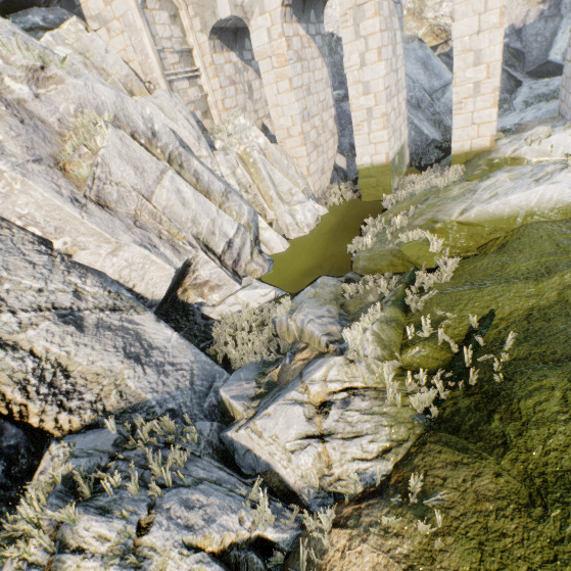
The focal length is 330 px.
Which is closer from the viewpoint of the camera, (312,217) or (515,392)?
(515,392)

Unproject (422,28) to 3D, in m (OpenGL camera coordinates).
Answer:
(8.15, 15.41, -20.41)

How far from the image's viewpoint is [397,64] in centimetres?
1207

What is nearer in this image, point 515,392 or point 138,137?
point 515,392

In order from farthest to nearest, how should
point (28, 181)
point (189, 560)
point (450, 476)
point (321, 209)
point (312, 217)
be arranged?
point (321, 209), point (312, 217), point (28, 181), point (450, 476), point (189, 560)

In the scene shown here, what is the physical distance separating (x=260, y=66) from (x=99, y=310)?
33.6 feet

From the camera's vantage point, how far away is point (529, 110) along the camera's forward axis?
12.8 metres

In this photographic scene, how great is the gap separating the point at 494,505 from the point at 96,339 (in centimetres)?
600

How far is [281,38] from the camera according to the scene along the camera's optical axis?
10.9 metres

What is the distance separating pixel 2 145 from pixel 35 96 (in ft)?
5.61

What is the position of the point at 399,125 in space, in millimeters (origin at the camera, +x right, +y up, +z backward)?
(4328, 6102, -12852)

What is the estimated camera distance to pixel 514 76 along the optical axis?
18104 mm

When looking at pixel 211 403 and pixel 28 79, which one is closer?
pixel 211 403

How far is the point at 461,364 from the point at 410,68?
62.9ft

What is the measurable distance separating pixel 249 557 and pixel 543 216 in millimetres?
7327

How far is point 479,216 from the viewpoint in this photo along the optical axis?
6.68 m

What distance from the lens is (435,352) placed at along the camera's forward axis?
16.7 feet

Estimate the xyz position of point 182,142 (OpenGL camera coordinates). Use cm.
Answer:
(-317, 435, -995)

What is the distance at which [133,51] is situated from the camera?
10605 millimetres

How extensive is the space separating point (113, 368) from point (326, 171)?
12.0m

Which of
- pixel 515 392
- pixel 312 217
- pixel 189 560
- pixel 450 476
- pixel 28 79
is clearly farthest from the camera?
pixel 312 217

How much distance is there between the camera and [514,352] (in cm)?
454

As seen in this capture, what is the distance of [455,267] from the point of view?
21.1 feet
